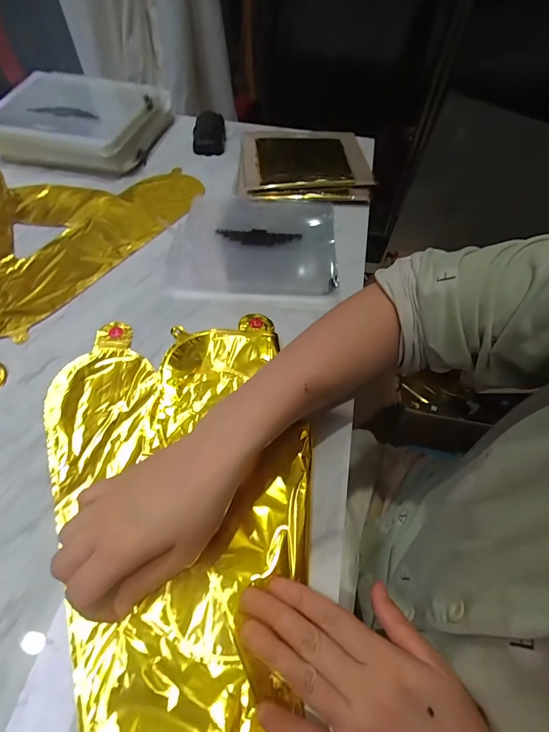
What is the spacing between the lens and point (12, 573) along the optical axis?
0.907 ft

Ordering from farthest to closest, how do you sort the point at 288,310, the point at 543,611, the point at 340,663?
1. the point at 288,310
2. the point at 340,663
3. the point at 543,611

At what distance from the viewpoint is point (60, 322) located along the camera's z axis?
0.407m

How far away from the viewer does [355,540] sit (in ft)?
1.490

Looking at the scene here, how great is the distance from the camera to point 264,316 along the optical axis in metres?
0.420

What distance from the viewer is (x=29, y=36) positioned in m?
0.748

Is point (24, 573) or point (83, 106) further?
point (83, 106)

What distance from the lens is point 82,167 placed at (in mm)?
557

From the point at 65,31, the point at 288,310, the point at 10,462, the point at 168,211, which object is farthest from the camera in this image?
the point at 65,31

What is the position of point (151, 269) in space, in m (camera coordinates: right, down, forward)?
(-0.153, -0.119, 0.457)

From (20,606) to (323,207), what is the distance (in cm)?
54.4

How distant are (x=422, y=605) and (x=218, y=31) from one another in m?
1.041

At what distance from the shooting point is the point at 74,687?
24.1 cm

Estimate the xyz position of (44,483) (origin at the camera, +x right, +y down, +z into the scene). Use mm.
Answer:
(-193, 99, 311)

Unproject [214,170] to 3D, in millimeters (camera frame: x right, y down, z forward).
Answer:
(-94, -307, 580)

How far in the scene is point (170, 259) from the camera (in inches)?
18.72

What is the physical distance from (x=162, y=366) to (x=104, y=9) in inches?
30.84

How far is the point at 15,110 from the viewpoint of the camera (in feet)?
1.880

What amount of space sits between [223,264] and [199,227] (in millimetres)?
75

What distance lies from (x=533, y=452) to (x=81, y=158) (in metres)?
0.656

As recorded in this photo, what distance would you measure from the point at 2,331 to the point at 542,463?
498mm

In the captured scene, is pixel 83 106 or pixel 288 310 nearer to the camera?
pixel 288 310
